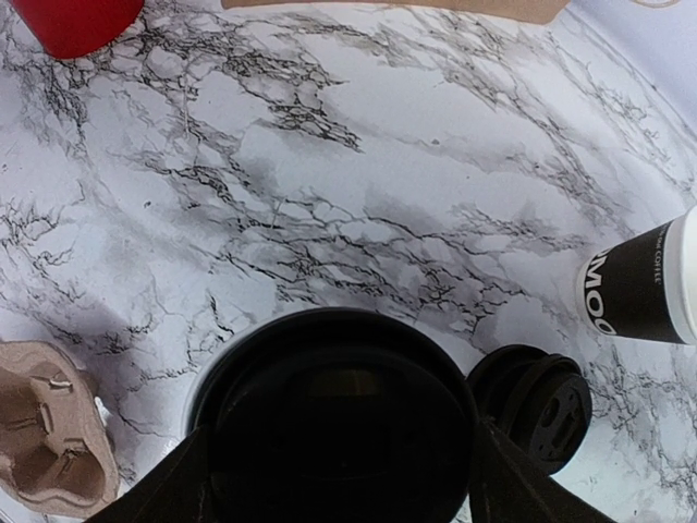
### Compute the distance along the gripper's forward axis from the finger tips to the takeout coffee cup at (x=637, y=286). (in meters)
0.09 meters

